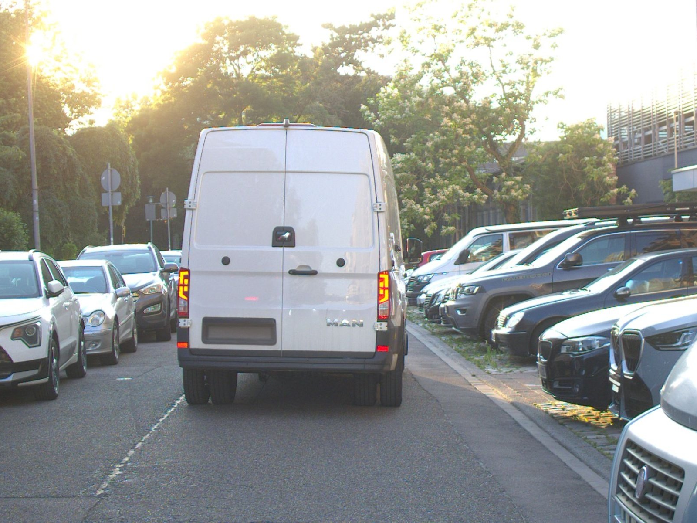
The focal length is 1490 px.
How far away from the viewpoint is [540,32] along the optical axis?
66.9 metres

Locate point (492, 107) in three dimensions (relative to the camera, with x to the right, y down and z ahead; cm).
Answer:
(632, -667, 6543)

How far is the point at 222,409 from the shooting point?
13.9 metres

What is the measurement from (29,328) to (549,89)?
55.0 meters

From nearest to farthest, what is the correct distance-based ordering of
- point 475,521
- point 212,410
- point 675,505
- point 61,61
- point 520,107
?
1. point 675,505
2. point 475,521
3. point 212,410
4. point 520,107
5. point 61,61

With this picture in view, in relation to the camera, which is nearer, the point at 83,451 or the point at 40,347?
the point at 83,451

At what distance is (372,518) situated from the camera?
8.48 metres

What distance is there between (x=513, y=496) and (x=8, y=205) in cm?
3729

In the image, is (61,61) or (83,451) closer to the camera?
(83,451)

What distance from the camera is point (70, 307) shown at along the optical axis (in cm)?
1583

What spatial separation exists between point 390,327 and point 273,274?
111 centimetres

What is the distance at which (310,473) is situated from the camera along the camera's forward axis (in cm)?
1006

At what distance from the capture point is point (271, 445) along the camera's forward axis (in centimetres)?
1143

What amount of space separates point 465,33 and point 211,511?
5914 centimetres

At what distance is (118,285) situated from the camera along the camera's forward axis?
20.8 m

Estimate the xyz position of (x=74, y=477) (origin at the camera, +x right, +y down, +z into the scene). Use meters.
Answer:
(-1.81, 1.42, 9.86)

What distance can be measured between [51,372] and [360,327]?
137 inches

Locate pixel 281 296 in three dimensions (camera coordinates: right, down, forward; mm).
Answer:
(-579, 302, 12962)

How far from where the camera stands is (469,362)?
2092 centimetres

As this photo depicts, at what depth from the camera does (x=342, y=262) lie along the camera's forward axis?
12.9 meters

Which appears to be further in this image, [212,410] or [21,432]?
[212,410]

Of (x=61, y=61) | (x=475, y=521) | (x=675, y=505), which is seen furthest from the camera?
(x=61, y=61)

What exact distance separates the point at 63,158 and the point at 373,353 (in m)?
34.8
